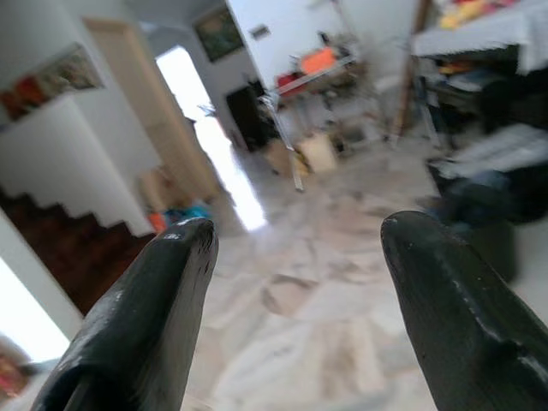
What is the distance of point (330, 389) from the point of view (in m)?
1.056

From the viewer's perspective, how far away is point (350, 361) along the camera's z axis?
110.6cm

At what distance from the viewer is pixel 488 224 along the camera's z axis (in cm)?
100.6

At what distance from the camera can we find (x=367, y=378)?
1035 mm

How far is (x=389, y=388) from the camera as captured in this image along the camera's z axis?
984 mm

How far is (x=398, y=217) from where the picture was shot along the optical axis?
0.338ft

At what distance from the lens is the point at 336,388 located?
1049 millimetres

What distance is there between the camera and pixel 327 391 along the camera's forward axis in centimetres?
105.1

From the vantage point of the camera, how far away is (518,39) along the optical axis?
115.1cm
